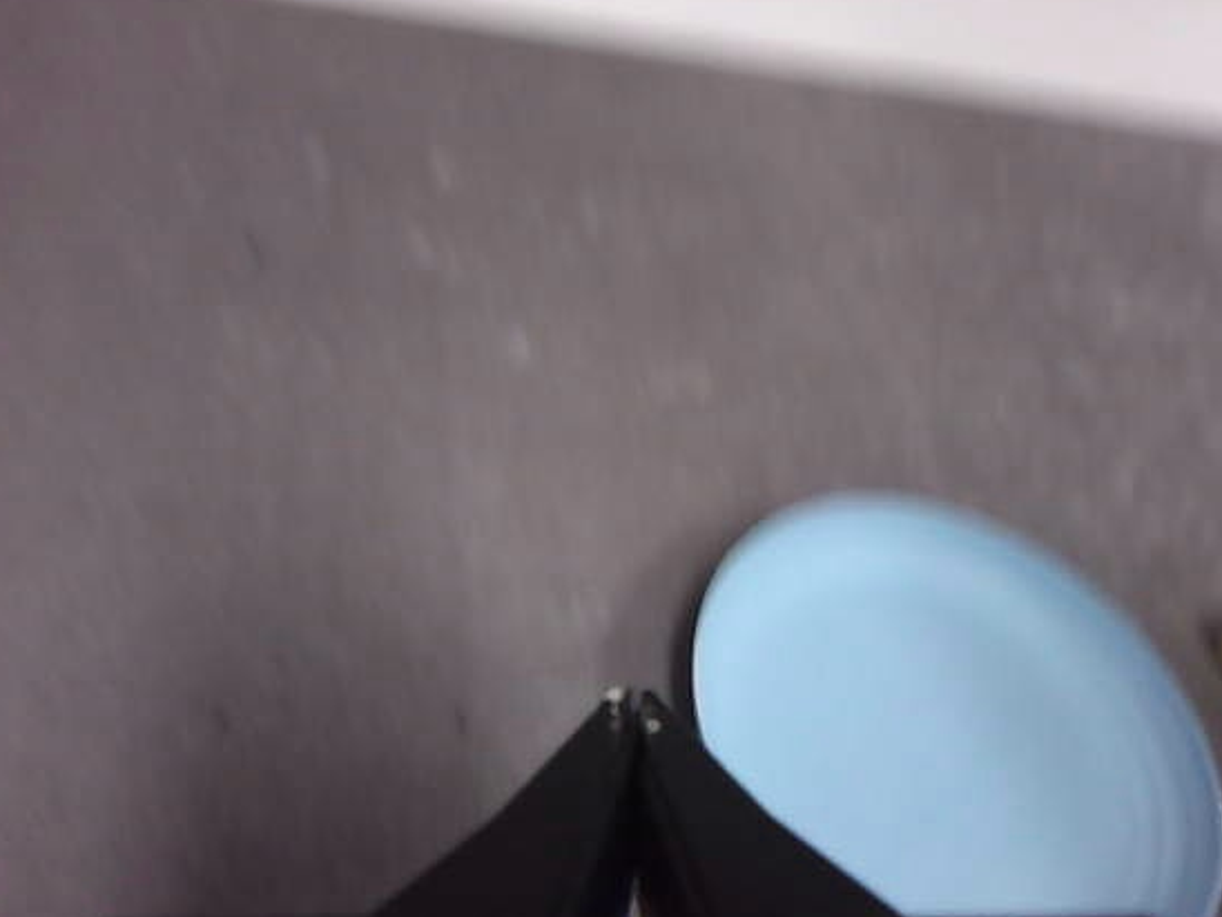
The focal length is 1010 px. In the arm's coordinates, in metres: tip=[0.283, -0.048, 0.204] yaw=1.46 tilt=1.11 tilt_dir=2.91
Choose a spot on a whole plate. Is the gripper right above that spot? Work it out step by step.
Whole plate: pixel (924, 697)
Going straight down, the gripper lands: below the image
Error right in the image ≈ 0.163 m
Error up in the image ≈ 0.144 m
Image right, in the arm's axes = (cos(yaw), sin(yaw)) = (cos(1.46), sin(1.46)) = (0.111, 0.994)
Image up, in the arm's axes = (-sin(yaw), cos(yaw)) = (-0.994, 0.111)
Move = error right · image right + error up · image up = 0.163 · (0.111, 0.994) + 0.144 · (-0.994, 0.111) = (-0.125, 0.178) m
Target = tip + move = (0.283, -0.048) + (-0.125, 0.178) = (0.158, 0.130) m
Distance to move = √((-0.125)² + 0.178²) = 0.218 m
Lined up (within 0.02 m)? 0.218 ≥ 0.02, so no
